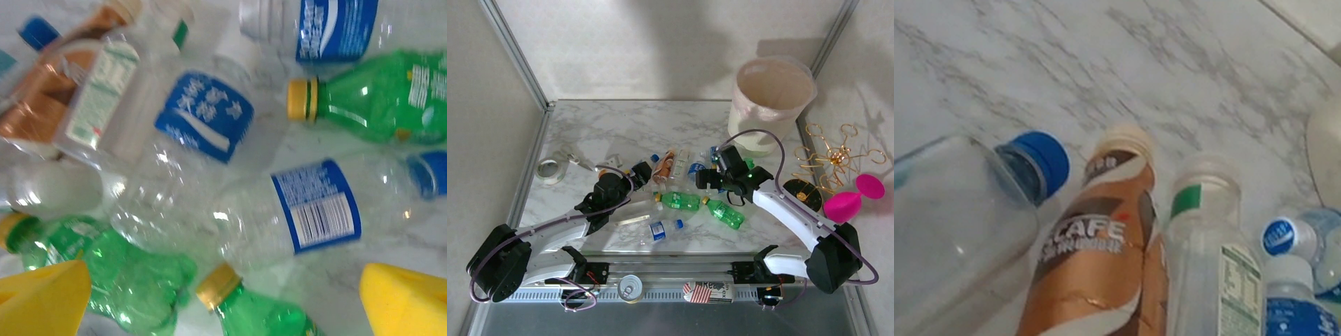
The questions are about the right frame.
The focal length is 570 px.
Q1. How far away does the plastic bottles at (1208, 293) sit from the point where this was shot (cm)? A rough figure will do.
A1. 25

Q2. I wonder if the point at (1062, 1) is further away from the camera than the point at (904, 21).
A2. Yes

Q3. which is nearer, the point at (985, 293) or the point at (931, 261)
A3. point at (931, 261)

